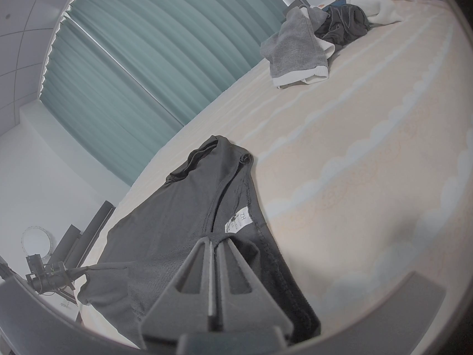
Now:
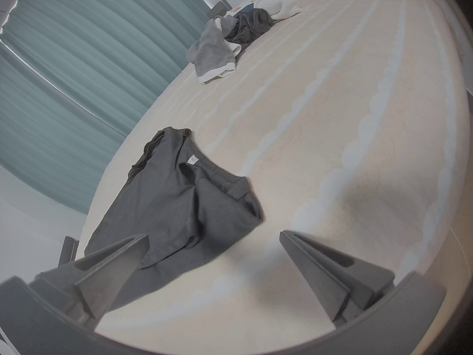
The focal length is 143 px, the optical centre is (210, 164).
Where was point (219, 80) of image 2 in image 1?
[302, 88]
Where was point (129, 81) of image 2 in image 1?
[196, 72]
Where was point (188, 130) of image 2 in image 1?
[249, 156]
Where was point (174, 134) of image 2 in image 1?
[229, 152]
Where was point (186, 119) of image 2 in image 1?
[249, 132]
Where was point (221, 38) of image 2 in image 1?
[311, 31]
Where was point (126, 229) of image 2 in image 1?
[143, 245]
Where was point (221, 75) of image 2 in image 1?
[306, 81]
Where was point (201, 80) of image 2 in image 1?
[277, 83]
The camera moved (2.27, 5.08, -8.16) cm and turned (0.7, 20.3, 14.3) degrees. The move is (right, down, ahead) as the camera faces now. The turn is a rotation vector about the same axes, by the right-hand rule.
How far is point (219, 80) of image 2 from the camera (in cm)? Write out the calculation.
In image 1: (302, 88)
Lens distortion: too large to triangulate
Estimated depth: about 33.4 cm
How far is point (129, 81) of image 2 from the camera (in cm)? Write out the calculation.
In image 1: (196, 72)
Lens distortion: too large to triangulate
Estimated depth: about 119.6 cm
